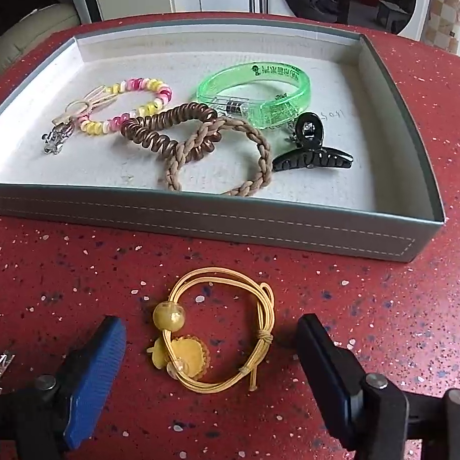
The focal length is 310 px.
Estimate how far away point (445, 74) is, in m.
0.23
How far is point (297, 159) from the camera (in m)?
0.15
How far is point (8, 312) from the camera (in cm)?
13.9
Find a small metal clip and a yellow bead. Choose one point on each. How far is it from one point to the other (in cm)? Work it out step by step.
Small metal clip: pixel (2, 360), depth ≈ 12.5 cm
Yellow bead: pixel (168, 315), depth ≈ 12.0 cm
Offset across the image ≈ 9.7 cm
Depth offset = 12.5 - 12.0 = 0.5 cm
Total distance = √(offset across the image² + depth offset²) = √(9.7² + 0.5²) = 9.7 cm
